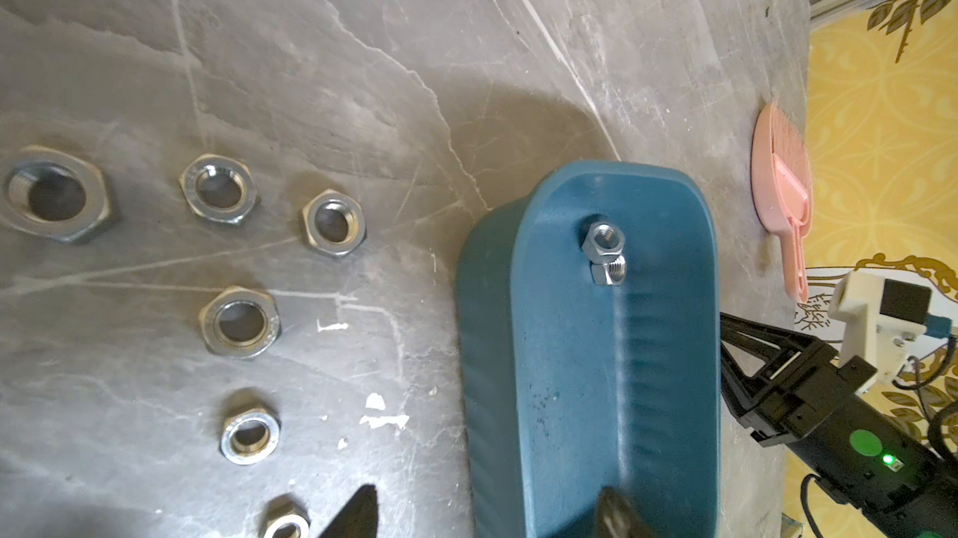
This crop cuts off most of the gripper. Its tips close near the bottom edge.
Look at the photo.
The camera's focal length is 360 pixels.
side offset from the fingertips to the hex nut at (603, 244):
Right 82 mm.
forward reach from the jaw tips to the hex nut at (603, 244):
169 mm.
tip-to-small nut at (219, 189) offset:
Left 97 mm; up 62 mm; forward 75 mm.
